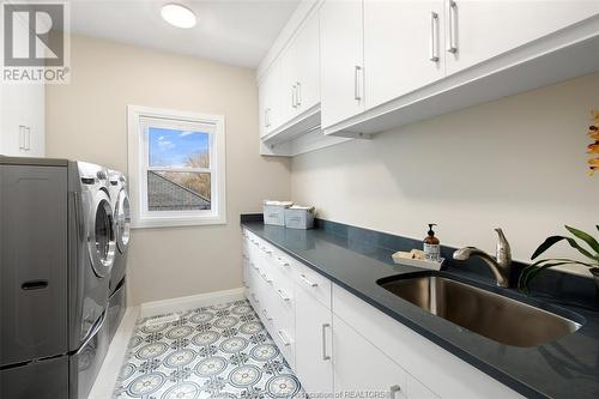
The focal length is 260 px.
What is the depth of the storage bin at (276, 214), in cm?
271.3
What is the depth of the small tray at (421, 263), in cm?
128.1
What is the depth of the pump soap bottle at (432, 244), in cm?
129.8
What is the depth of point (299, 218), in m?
2.49
